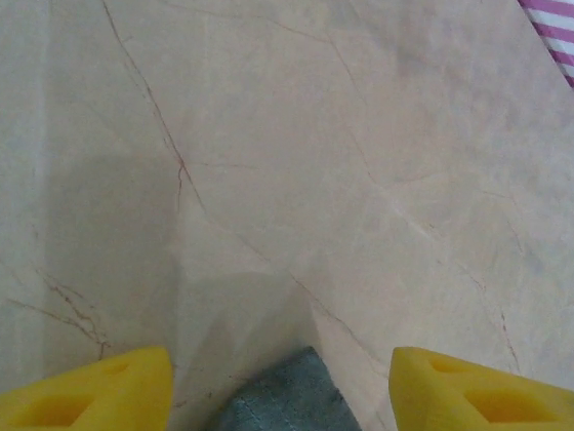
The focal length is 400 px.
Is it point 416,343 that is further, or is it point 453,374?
point 416,343

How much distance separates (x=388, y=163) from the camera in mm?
114

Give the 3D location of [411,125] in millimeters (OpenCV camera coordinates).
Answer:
(36, -26, 117)

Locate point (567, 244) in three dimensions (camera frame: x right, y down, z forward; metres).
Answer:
(0.101, 0.011, 0.147)

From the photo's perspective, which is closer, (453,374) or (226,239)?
(453,374)

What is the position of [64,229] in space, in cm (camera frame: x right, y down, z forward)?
(-4.6, 0.3, 8.2)

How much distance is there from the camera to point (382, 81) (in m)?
0.11

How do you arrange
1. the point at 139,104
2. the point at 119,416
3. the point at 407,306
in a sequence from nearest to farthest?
the point at 119,416 < the point at 139,104 < the point at 407,306

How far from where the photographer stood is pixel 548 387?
71 millimetres

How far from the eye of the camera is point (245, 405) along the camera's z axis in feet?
0.32

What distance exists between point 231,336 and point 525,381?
0.202ft

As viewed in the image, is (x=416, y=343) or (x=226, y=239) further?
(x=416, y=343)

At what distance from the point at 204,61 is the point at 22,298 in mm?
64

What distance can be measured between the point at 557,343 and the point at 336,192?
107 millimetres

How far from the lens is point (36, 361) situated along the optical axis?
0.265 ft

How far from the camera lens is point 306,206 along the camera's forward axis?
0.10 metres

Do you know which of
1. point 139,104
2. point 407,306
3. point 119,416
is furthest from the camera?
point 407,306

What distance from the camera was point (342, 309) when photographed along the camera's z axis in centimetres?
11.0

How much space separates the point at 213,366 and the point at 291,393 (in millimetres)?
22

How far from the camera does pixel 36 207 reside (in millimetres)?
80

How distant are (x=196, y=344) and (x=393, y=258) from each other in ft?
0.19

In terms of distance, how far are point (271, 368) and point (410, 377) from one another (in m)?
0.04

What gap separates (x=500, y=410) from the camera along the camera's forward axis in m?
0.07
